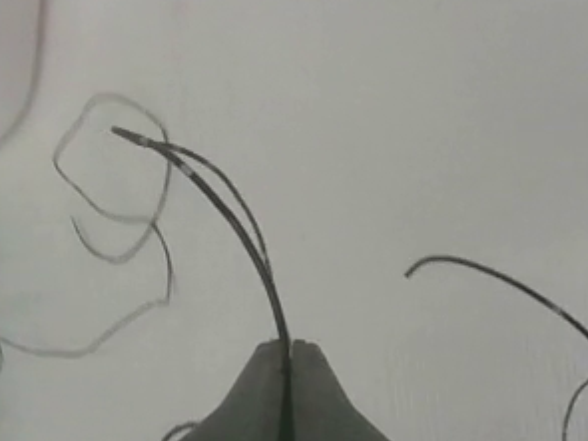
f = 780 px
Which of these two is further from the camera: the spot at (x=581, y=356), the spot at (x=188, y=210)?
The spot at (x=188, y=210) is farther.
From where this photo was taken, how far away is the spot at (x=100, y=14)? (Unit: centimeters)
Close to 58.4 centimeters.
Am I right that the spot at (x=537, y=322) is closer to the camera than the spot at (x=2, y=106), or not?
Yes
